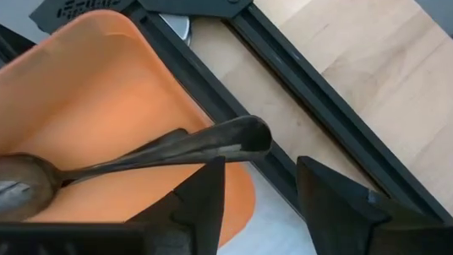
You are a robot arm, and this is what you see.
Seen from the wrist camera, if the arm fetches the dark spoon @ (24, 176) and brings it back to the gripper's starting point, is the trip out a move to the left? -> yes
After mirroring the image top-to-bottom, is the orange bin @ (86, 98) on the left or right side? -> left
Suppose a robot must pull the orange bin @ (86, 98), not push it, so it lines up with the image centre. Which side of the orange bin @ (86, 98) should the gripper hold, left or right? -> right
